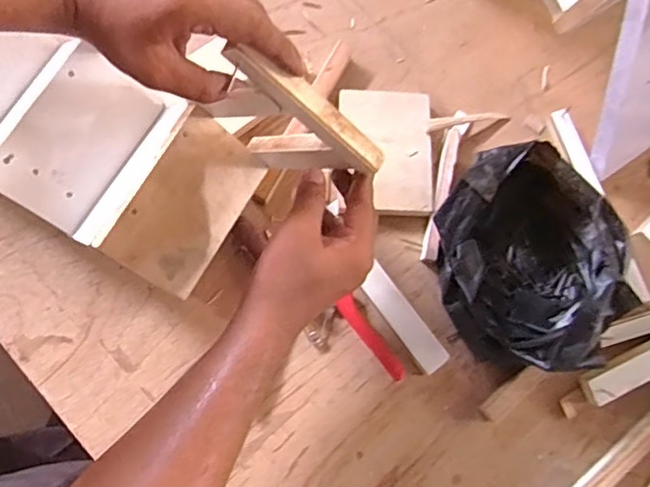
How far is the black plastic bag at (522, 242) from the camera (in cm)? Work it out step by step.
Opposite edges: (542, 140), (543, 370)
Real size: about 21.0 cm
Apparent size = sqrt((543 - 542)^2 + (370 - 140)^2) = 230 px
Focal length: about 590 px
Depth = focal length * real size / apparent size = 590 * 21.0 / 230 = 53.9 cm
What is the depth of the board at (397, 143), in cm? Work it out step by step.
Opposite edges: (386, 90), (386, 215)
Real size: about 12.6 cm
Apparent size = 215 - 90 = 125 px
Depth = focal length * real size / apparent size = 590 * 12.6 / 125 = 59.5 cm
